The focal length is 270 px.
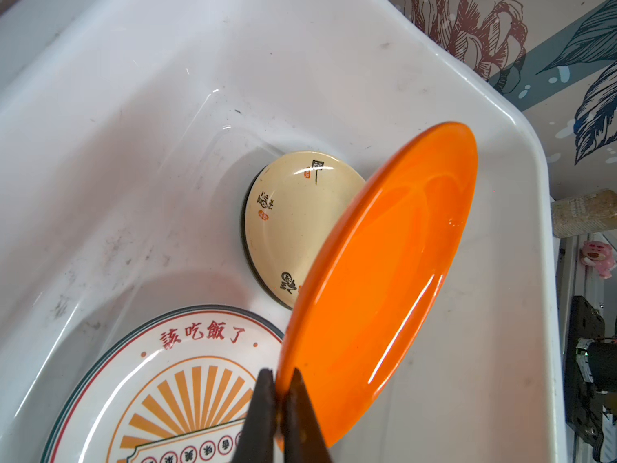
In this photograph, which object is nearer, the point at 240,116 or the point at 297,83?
the point at 297,83

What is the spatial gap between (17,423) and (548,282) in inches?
13.97

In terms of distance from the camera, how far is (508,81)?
0.53 m

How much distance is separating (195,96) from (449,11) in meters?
0.49

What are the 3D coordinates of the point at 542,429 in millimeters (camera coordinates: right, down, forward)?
(131, 104, 175)

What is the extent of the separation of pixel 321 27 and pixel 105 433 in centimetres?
30.6

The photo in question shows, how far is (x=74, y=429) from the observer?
152mm

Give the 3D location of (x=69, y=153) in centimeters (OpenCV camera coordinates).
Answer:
(-11.0, -3.4, 11.4)

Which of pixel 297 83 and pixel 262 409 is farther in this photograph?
pixel 297 83

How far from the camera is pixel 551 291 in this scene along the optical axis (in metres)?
0.20

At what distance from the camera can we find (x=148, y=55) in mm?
143

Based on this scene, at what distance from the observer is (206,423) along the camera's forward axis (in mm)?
194

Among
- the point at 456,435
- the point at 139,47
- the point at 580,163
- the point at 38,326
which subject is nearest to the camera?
the point at 139,47

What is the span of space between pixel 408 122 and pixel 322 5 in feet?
0.40

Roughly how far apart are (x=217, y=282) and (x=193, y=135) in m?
0.13

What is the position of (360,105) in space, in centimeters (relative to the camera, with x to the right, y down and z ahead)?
(4.7, -11.2, 26.6)

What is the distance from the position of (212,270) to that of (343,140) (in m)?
0.19

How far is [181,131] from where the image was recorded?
23.7 centimetres

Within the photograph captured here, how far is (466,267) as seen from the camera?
9.98 inches

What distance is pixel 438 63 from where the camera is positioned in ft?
0.72

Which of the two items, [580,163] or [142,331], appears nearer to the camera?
[142,331]

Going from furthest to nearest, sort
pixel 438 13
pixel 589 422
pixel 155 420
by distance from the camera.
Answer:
pixel 438 13
pixel 589 422
pixel 155 420

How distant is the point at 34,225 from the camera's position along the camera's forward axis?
0.370ft
